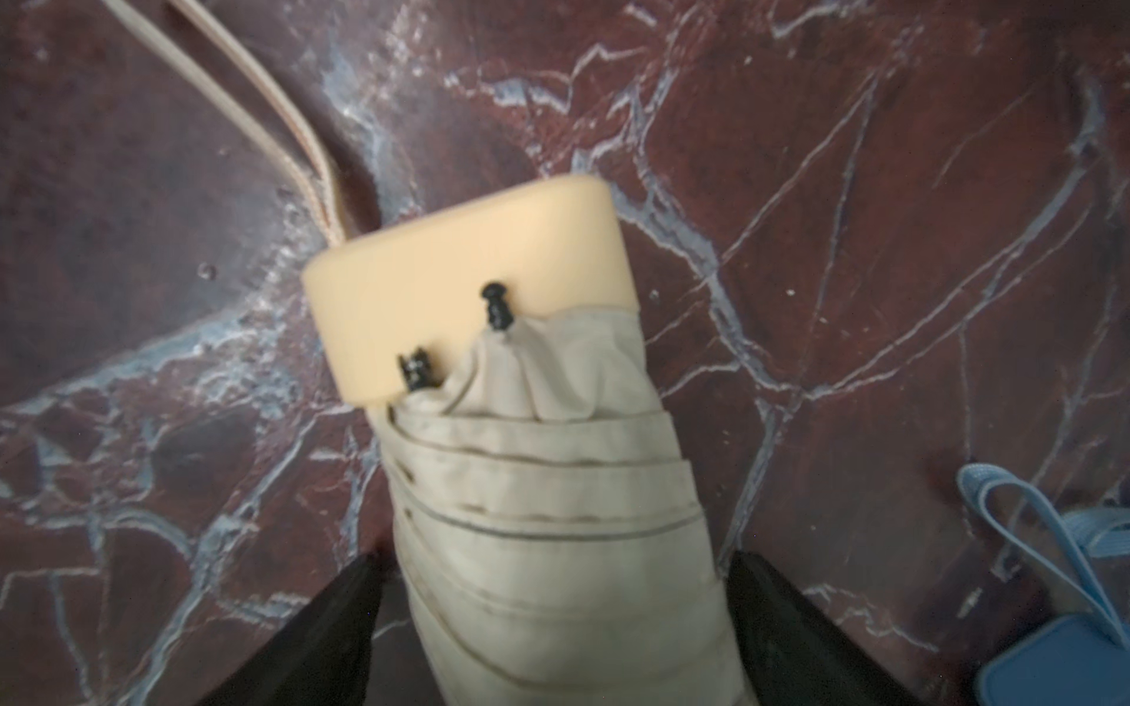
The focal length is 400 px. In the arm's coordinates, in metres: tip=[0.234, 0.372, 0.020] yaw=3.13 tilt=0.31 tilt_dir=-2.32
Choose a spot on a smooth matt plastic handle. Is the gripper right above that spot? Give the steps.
Smooth matt plastic handle: at (465, 269)
Going straight down, the gripper lands at: (550, 544)
Gap right in the picture ≈ -0.019 m
Gap up in the picture ≈ 0.068 m
Picture right, in the arm's axes = (cos(yaw), sin(yaw)) = (cos(3.13), sin(3.13)) = (-1.000, 0.012)
Picture up, in the arm's axes = (-sin(yaw), cos(yaw)) = (-0.012, -1.000)
Move = gap right * picture right + gap up * picture up = -0.019 * (-1.000, 0.012) + 0.068 * (-0.012, -1.000) = (0.018, -0.068) m
Goal = tip + move = (0.234, 0.372) + (0.018, -0.068) = (0.252, 0.304) m
Length of the move = sqrt(0.018^2 + (-0.068)^2) = 0.070 m
Lined up (within 0.02 m)? 0.070 >= 0.02, so no
